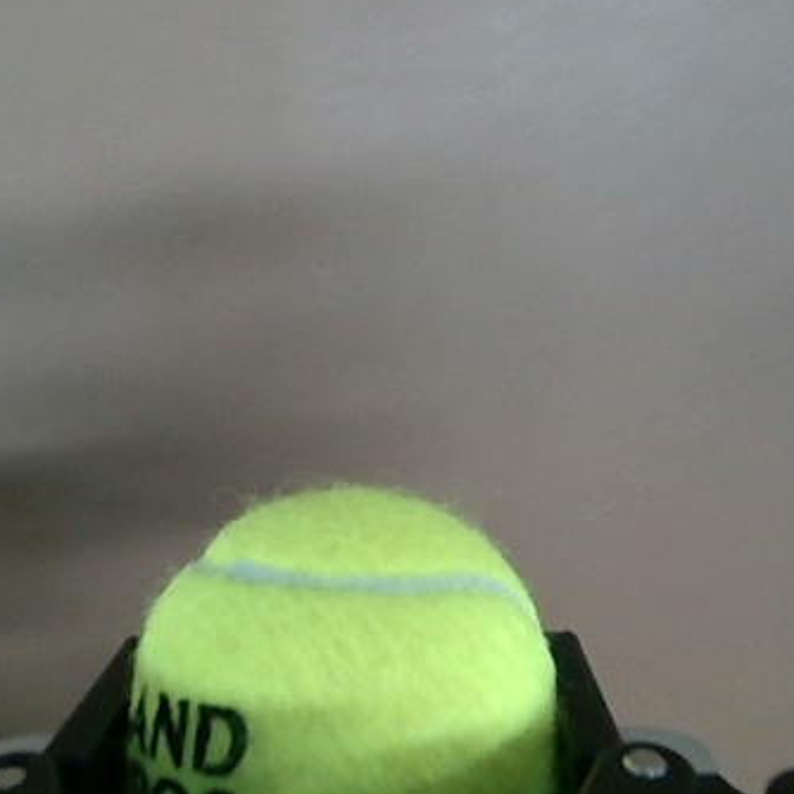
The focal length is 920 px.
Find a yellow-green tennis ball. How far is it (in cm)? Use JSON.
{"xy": [345, 681], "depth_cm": 11.1}
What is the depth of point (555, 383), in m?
0.377
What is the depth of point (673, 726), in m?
0.413
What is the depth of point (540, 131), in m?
0.356
